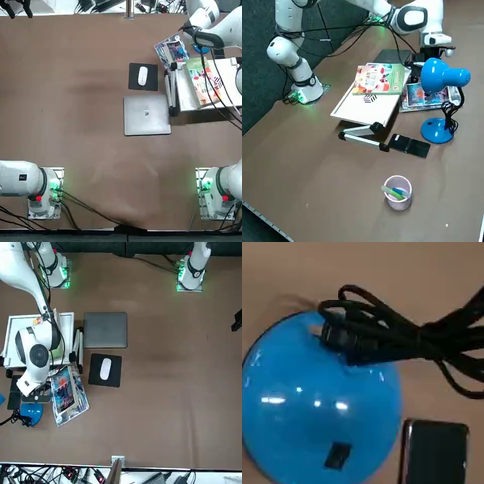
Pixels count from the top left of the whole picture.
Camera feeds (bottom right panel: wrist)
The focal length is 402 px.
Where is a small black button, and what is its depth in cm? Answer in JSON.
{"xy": [339, 455], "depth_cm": 27.6}
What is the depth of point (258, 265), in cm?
28.1
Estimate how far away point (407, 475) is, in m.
0.34
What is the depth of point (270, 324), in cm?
28.7
